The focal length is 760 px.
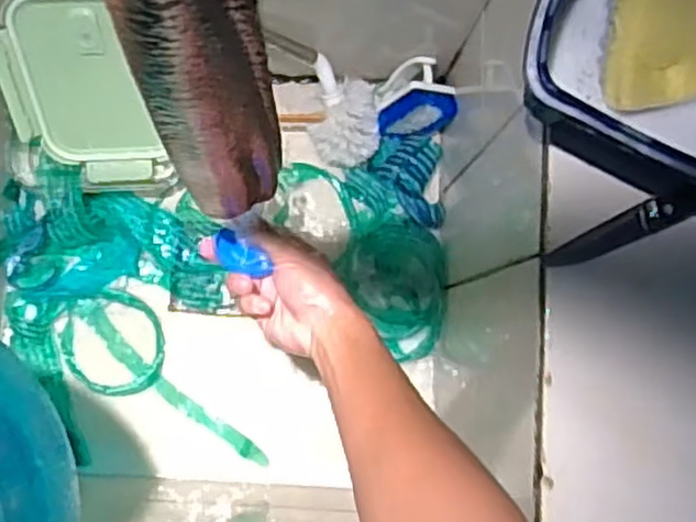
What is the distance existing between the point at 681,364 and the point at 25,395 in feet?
1.454

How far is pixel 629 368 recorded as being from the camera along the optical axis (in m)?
0.604

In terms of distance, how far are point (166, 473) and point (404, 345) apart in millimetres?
299

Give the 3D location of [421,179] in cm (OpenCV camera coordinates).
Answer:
(7.7, -8.7, 84.8)

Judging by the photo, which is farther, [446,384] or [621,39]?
[446,384]

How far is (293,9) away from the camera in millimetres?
824

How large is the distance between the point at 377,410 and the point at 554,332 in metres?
0.248

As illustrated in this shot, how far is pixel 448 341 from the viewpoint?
0.860 m

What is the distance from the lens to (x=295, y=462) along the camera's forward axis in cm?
80.6

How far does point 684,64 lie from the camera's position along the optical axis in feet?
1.638

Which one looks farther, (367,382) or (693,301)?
(693,301)

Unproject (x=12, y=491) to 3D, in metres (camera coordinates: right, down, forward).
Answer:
(-0.167, 0.115, 0.356)

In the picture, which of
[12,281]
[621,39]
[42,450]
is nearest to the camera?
[42,450]

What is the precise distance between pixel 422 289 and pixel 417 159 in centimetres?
14.3

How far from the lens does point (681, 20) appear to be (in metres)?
0.490

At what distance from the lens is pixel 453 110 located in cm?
82.7

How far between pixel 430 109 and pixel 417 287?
0.626 feet

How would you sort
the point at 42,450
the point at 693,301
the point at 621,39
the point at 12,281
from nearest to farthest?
the point at 42,450 < the point at 621,39 < the point at 693,301 < the point at 12,281

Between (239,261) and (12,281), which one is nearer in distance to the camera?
(239,261)

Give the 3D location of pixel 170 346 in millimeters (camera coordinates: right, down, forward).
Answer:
(-202, 98, 837)

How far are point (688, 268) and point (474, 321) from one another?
29.6cm

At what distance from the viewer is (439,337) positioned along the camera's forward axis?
84.1 centimetres

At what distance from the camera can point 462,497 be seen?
16.51 inches
